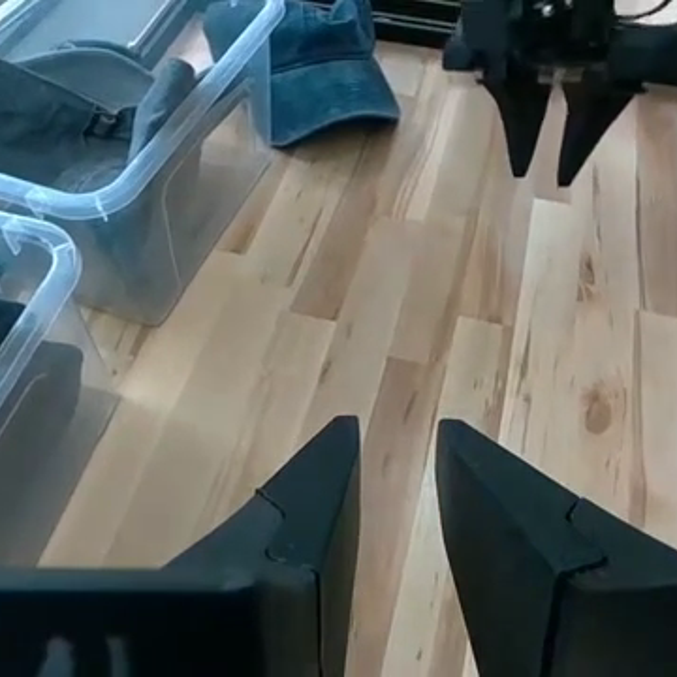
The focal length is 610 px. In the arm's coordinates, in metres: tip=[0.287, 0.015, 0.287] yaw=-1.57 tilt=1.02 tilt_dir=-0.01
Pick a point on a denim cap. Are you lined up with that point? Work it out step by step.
Denim cap: pixel (49, 119)
Spot straight below the gripper: below the picture
Gap right in the picture: about -0.227 m
Gap up in the picture: about 0.344 m
Picture right, in the arm's axes = (cos(yaw), sin(yaw)) = (cos(-1.57), sin(-1.57)) = (0.001, -1.000)
Picture up, in the arm's axes = (-sin(yaw), cos(yaw)) = (1.000, 0.001)
Move = gap right * picture right + gap up * picture up = -0.227 * (0.001, -1.000) + 0.344 * (1.000, 0.001) = (0.344, 0.227) m
New position = tip + move = (0.287, 0.015) + (0.344, 0.227) = (0.631, 0.242) m
Length of the move = sqrt(0.344^2 + 0.227^2) = 0.412 m
Lined up (within 0.02 m)? 0.412 >= 0.02, so no
